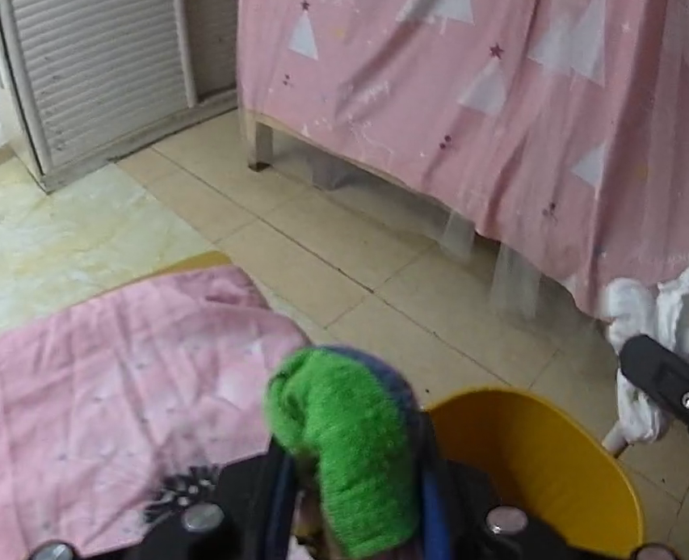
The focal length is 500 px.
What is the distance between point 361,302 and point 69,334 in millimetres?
1110

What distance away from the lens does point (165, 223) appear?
1.62 metres

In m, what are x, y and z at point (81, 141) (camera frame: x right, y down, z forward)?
(-1.074, -0.580, 1.791)

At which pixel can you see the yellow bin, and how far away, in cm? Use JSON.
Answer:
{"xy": [541, 471], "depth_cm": 41.1}

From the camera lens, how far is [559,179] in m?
1.03

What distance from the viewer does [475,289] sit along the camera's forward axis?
1.40m

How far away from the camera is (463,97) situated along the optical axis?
1.14 meters

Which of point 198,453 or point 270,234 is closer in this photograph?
point 198,453

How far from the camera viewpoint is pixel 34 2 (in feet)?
4.33

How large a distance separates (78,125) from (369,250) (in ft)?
4.22

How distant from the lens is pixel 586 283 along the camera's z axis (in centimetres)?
105.8

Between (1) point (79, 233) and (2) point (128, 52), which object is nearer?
(1) point (79, 233)

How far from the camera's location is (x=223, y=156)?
193.7 cm

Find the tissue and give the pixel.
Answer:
(662, 309)

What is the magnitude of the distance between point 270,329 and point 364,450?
0.20 meters

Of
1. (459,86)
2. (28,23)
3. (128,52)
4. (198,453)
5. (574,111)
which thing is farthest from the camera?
(128,52)

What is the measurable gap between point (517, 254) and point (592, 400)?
0.42m

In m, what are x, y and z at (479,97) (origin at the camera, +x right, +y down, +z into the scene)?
(0.322, -0.444, 1.118)

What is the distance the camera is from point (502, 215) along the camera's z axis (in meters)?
1.16

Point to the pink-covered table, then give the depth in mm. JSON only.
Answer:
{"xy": [24, 382], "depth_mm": 247}
